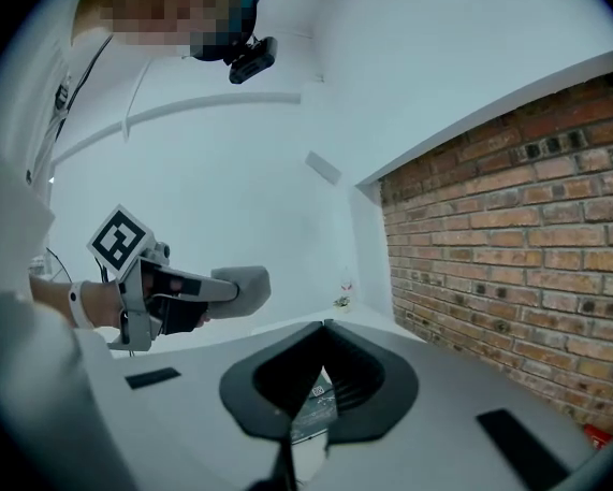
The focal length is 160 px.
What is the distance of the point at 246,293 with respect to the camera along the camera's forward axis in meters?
0.220

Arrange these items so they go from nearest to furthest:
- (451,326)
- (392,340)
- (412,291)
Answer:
(392,340)
(451,326)
(412,291)

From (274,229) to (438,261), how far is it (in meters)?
0.814

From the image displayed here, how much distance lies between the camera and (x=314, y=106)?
0.929 metres

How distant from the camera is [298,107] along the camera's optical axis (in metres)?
0.921

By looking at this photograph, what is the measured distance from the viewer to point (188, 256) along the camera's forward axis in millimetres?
794

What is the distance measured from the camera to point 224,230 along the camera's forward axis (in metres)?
0.836

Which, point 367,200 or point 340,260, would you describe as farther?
point 340,260

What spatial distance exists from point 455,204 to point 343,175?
583mm

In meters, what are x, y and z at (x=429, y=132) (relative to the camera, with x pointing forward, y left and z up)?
(0.351, -0.370, 0.346)

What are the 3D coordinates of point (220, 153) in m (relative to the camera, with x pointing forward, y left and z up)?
(0.834, 0.517, 0.540)

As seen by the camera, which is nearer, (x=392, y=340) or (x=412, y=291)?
(x=392, y=340)

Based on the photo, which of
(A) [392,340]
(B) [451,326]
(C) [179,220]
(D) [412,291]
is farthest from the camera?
(C) [179,220]

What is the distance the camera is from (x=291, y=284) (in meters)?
0.892

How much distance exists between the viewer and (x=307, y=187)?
36.62 inches

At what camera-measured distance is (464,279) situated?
44.0 cm

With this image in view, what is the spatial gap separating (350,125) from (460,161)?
575 millimetres

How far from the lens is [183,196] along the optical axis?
2.599 feet

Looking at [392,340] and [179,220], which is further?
[179,220]

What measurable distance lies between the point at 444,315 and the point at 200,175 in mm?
1420

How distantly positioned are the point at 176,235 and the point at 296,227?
682 millimetres

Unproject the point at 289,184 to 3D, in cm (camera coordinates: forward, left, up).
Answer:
(90.9, 10.3, 35.5)

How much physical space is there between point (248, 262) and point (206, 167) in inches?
23.91
